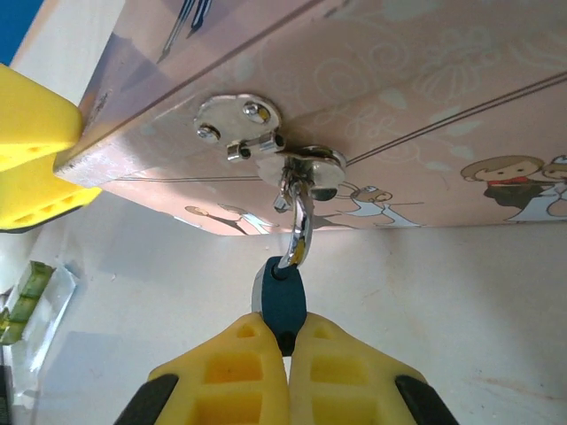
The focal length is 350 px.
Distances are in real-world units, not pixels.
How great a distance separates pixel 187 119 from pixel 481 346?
0.306 feet

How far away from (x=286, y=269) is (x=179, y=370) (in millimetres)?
40

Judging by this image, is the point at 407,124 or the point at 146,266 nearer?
the point at 407,124

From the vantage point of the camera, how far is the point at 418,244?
0.373 feet

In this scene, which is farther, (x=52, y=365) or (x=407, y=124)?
(x=52, y=365)

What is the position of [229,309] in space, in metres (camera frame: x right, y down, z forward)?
(-0.025, 0.046, 0.167)

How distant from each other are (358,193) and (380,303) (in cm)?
4.0

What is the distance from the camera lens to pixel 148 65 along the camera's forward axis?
0.096 meters

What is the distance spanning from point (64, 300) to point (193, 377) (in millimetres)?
334

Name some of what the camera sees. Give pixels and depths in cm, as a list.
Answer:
- pink box (372, 106): 6.3 cm

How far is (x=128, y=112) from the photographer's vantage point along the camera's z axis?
0.294ft

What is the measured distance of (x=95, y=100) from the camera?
0.435ft

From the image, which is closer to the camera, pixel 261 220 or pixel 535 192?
pixel 535 192

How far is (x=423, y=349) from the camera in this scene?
0.331 feet

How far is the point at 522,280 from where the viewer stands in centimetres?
9.0

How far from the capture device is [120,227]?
0.311 metres

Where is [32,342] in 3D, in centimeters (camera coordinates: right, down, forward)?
(-25.5, 13.3, 35.2)

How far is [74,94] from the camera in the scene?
601 mm
